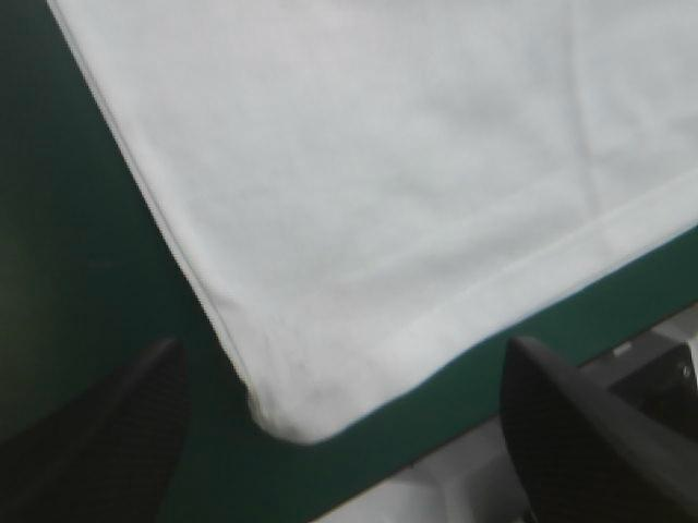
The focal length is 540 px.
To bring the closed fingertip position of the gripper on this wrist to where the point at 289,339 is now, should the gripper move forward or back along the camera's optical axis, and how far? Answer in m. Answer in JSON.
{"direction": "forward", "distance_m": 0.079}

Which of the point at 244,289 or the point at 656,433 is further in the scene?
the point at 244,289

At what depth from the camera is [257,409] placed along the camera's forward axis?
0.199 metres

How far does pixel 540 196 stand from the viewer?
21.8cm

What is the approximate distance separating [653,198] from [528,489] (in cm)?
17.3

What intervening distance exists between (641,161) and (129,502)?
224 mm

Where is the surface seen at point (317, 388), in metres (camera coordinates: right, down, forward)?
(-0.010, 0.058, 0.204)

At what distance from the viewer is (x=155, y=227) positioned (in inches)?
7.04

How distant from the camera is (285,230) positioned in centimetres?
19.1

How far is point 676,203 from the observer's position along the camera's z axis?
23.8 centimetres

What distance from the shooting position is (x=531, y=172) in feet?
0.708

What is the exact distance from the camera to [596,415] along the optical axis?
85 mm

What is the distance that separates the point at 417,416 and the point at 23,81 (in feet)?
0.605

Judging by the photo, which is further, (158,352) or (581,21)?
(581,21)

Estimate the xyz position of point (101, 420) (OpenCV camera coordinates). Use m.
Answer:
(-0.037, 0.028, 0.083)

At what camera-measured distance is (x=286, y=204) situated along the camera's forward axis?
189 millimetres

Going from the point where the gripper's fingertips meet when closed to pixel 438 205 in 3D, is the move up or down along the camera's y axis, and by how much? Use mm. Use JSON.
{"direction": "up", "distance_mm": 43}

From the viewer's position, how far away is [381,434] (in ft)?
0.722

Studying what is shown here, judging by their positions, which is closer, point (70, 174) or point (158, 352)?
point (158, 352)

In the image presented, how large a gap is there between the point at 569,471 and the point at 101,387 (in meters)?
0.080

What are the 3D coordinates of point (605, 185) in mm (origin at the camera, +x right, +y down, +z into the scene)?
(108, -20, 225)

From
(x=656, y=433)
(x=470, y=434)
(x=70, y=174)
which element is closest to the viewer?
(x=656, y=433)

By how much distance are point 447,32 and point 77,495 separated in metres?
0.178

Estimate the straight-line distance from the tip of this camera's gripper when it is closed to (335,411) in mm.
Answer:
94

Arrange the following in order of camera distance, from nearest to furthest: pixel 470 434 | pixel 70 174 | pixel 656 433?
pixel 656 433, pixel 70 174, pixel 470 434

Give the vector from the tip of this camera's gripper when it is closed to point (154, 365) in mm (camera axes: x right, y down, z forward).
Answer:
(-37, -7, -19)

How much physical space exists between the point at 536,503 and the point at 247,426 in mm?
124
